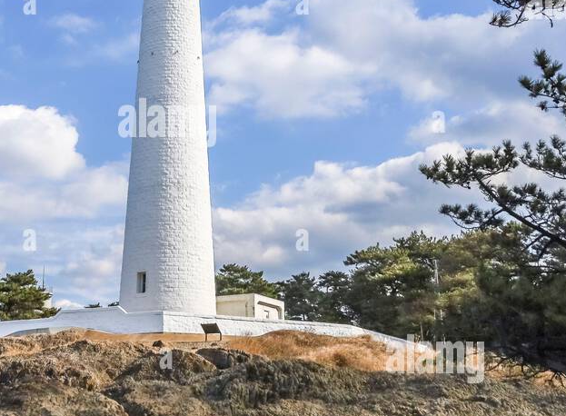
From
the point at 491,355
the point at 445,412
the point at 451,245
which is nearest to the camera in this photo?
the point at 445,412

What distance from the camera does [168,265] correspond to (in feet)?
89.1

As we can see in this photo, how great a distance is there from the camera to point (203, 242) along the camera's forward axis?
28024 mm

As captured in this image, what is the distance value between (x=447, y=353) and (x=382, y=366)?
145cm

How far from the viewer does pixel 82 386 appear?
5.38 m

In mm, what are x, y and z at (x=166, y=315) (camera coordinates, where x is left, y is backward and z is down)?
(3936, -25566, 3609)

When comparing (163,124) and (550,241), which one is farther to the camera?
(163,124)

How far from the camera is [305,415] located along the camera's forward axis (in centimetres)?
467

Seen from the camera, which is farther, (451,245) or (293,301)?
(293,301)

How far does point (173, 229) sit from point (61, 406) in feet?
74.9

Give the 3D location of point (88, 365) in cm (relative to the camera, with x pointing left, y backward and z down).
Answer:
(162, -627, 131)

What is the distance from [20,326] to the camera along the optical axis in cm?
2681

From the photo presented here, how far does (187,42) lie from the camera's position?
2867 cm

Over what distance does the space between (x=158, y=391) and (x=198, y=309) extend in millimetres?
22518

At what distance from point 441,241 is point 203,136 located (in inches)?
729

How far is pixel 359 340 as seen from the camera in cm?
2382

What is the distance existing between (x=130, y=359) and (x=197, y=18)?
24.2m

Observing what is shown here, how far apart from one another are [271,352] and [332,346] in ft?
6.22

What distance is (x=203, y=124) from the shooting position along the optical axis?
2892 centimetres

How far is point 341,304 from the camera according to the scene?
4385cm

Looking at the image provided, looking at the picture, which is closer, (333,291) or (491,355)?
(491,355)

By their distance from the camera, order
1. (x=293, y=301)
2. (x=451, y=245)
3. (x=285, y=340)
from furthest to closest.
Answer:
(x=293, y=301) > (x=451, y=245) > (x=285, y=340)

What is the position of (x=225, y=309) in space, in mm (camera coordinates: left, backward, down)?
(2485, -32541, 4263)
